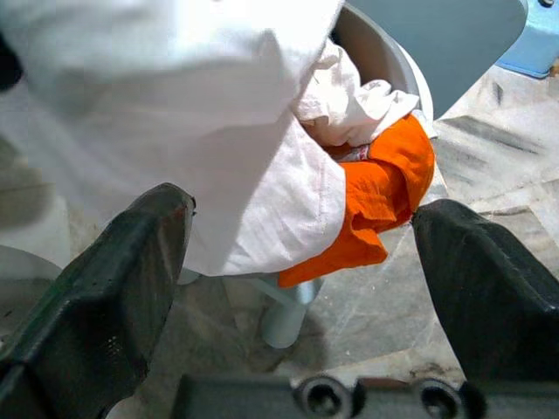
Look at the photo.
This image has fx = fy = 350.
Give me the depth of the point at [548, 108].
=> 130 cm
distance camera the point at [219, 327]
=> 76 cm
Farther one, the point at [66, 285] or the point at [352, 150]?
=> The point at [352, 150]
From the camera's point of view, is the point at [360, 123] more than 66 cm away?
=> No
What's the z-distance of the point at [476, 102] from the camera?
=> 126 cm
Estimate the camera's range to the point at [198, 360].
=> 73 cm
